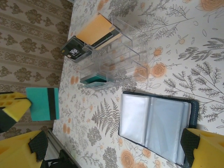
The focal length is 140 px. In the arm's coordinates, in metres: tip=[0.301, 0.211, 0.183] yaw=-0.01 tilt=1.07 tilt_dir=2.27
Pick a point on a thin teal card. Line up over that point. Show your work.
Thin teal card: pixel (42, 104)
Where the gripper would land: (202, 127)
Error right in the picture ≈ -0.212 m
Error up in the picture ≈ 0.047 m
Picture right, in the arm's axes = (cos(yaw), sin(yaw)) = (cos(-0.01), sin(-0.01)) = (1.000, -0.010)
Picture up, in the arm's axes = (-sin(yaw), cos(yaw)) = (0.010, 1.000)
Move = error right × picture right + error up × picture up = -0.212 × (1.000, -0.010) + 0.047 × (0.010, 1.000) = (-0.212, 0.049) m
New position = tip + move = (0.301, 0.211) + (-0.212, 0.049) = (0.089, 0.260) m
Distance to move = √((-0.212)² + 0.049²) = 0.218 m
Lined up before the move (within 0.02 m)? 0.218 ≥ 0.02, so no
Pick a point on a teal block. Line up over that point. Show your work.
Teal block: pixel (94, 78)
Where the gripper would land: (202, 127)
Error right in the picture ≈ -0.207 m
Error up in the picture ≈ 0.120 m
Picture right, in the arm's axes = (cos(yaw), sin(yaw)) = (cos(-0.01), sin(-0.01)) = (1.000, -0.010)
Picture up, in the arm's axes = (-sin(yaw), cos(yaw)) = (0.010, 1.000)
Move = error right × picture right + error up × picture up = -0.207 × (1.000, -0.010) + 0.120 × (0.010, 1.000) = (-0.206, 0.122) m
New position = tip + move = (0.301, 0.211) + (-0.206, 0.122) = (0.095, 0.333) m
Distance to move = √((-0.206)² + 0.122²) = 0.239 m
Lined up before the move (within 0.02 m)? 0.239 ≥ 0.02, so no
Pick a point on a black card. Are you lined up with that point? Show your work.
Black card: pixel (75, 50)
Where the gripper would land: (202, 127)
Error right in the picture ≈ -0.222 m
Error up in the picture ≈ 0.189 m
Picture right, in the arm's axes = (cos(yaw), sin(yaw)) = (cos(-0.01), sin(-0.01)) = (1.000, -0.010)
Picture up, in the arm's axes = (-sin(yaw), cos(yaw)) = (0.010, 1.000)
Move = error right × picture right + error up × picture up = -0.222 × (1.000, -0.010) + 0.189 × (0.010, 1.000) = (-0.220, 0.191) m
New position = tip + move = (0.301, 0.211) + (-0.220, 0.191) = (0.081, 0.402) m
Distance to move = √((-0.220)² + 0.191²) = 0.291 m
Lined up (within 0.02 m)? 0.291 ≥ 0.02, so no
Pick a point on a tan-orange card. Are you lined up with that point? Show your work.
Tan-orange card: pixel (96, 30)
Where the gripper would land: (202, 127)
Error right in the picture ≈ -0.112 m
Error up in the picture ≈ 0.181 m
Picture right, in the arm's axes = (cos(yaw), sin(yaw)) = (cos(-0.01), sin(-0.01)) = (1.000, -0.010)
Picture up, in the arm's axes = (-sin(yaw), cos(yaw)) = (0.010, 1.000)
Move = error right × picture right + error up × picture up = -0.112 × (1.000, -0.010) + 0.181 × (0.010, 1.000) = (-0.110, 0.182) m
New position = tip + move = (0.301, 0.211) + (-0.110, 0.182) = (0.191, 0.393) m
Distance to move = √((-0.110)² + 0.182²) = 0.213 m
Lined up (within 0.02 m)? 0.213 ≥ 0.02, so no
